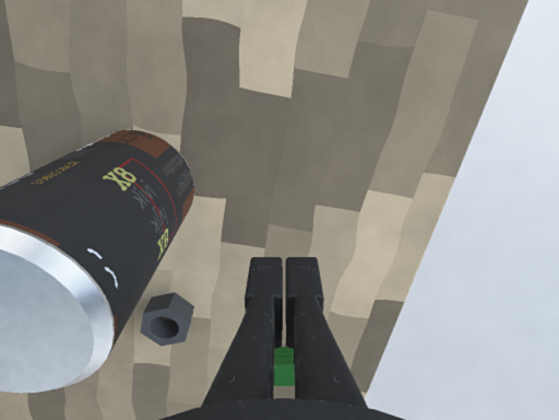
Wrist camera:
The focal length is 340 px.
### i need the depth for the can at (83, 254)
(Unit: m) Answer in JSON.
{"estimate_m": 0.100}

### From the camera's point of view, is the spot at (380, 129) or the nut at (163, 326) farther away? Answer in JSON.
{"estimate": "nut at (163, 326)"}

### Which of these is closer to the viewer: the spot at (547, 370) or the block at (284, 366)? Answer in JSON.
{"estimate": "block at (284, 366)"}

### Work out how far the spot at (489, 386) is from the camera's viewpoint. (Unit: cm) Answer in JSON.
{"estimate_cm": 129.3}

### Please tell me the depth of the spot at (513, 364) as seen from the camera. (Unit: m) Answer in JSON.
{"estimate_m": 1.244}

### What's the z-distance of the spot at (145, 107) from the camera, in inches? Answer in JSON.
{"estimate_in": 7.5}

